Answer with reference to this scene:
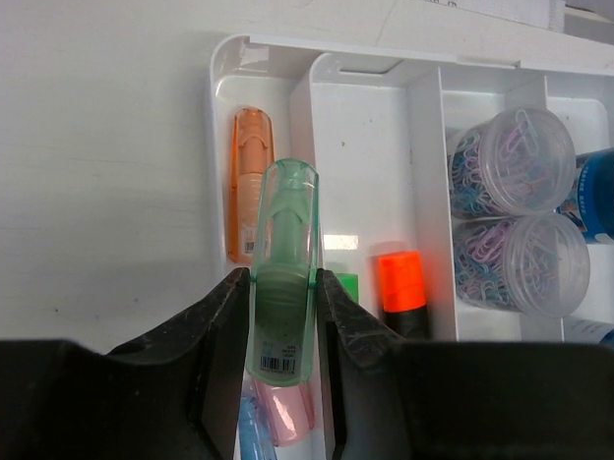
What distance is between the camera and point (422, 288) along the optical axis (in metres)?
0.23

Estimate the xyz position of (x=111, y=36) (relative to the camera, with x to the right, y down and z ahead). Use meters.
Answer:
(-0.101, -0.100, 0.197)

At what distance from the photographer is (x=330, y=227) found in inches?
8.98

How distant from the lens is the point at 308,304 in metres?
0.14

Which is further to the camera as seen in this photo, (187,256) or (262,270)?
(187,256)

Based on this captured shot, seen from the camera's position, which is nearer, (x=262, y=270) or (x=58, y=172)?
(x=262, y=270)

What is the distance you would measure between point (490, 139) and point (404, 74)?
62mm

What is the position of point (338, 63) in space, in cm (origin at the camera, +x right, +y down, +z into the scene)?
(1.7, -8.9, 20.7)

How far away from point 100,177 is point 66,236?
0.03 m

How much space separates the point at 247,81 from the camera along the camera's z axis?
0.22 m

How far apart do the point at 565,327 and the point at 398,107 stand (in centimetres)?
18.8

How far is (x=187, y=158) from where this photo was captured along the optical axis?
207 millimetres

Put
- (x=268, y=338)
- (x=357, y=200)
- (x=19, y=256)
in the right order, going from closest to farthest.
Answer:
(x=268, y=338) → (x=19, y=256) → (x=357, y=200)

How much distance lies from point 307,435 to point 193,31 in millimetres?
237

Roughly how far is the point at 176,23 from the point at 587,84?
0.27 metres

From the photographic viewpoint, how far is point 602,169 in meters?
0.24

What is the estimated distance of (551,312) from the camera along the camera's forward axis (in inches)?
8.56

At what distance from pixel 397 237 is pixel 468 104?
0.349 feet

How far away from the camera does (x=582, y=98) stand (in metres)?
0.30

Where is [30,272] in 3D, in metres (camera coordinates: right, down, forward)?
(-0.134, 0.021, 0.181)

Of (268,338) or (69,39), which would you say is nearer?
(268,338)

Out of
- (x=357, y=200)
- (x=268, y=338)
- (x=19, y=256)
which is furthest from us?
(x=357, y=200)

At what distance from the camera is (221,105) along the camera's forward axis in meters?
0.21
